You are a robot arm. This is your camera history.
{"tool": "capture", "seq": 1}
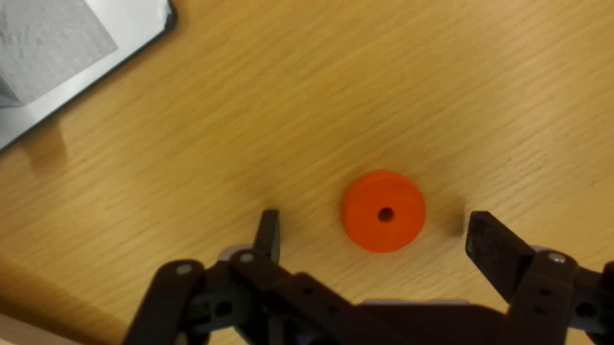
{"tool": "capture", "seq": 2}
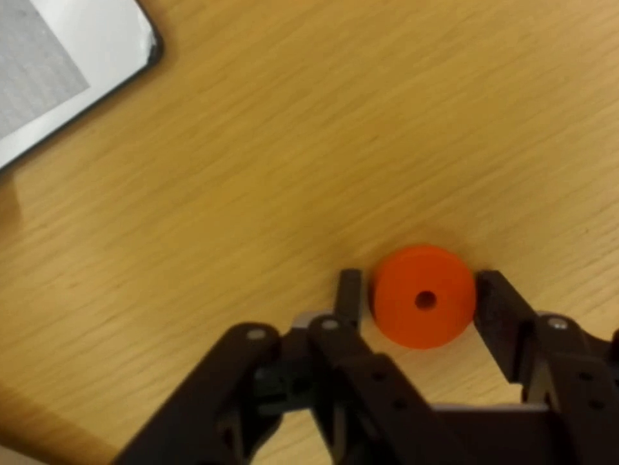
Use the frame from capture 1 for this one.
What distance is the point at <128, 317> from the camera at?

0.167 m

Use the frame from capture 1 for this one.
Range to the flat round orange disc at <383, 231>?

0.146 m

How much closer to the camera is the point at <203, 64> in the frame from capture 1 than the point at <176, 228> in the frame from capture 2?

0.022 m

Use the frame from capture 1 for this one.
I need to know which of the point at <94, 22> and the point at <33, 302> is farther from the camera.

the point at <33, 302>

